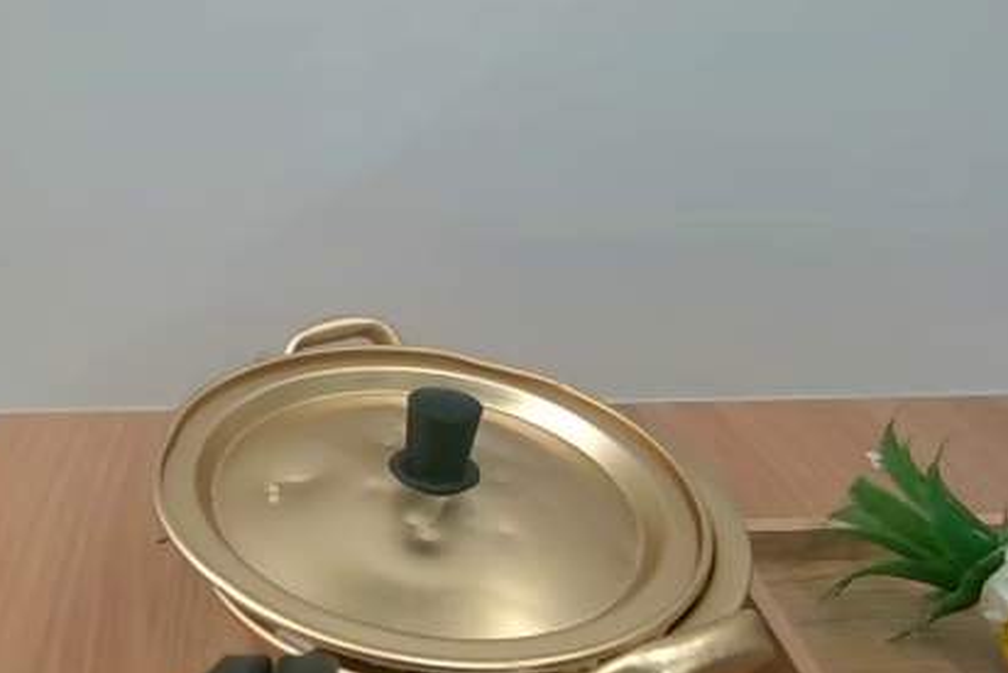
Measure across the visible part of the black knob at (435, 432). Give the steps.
Actual span: about 3.2 cm
Endpoints: (433, 492), (437, 387)
Span in pixels = sqrt((437 - 433)^2 + (492 - 387)^2) = 105 px
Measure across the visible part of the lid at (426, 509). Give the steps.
Actual span: about 16.6 cm
Endpoints: (177, 425), (691, 599)
Span in pixels = sqrt((691 - 177)^2 + (599 - 425)^2) = 543 px
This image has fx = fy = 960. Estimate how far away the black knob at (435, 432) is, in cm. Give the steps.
Depth = focal length * actual span / span in pixels = 960 * 3.2 / 105 = 29.3 cm
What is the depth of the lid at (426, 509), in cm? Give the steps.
Depth = focal length * actual span / span in pixels = 960 * 16.6 / 543 = 29.3 cm
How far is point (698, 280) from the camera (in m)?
0.478
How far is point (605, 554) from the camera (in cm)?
27.1
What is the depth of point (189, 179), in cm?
43.2
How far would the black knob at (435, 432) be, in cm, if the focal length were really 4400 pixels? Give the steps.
Depth = focal length * actual span / span in pixels = 4400 * 3.2 / 105 = 134.1 cm
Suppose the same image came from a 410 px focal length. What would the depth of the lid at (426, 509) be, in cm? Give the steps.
Depth = focal length * actual span / span in pixels = 410 * 16.6 / 543 = 12.5 cm
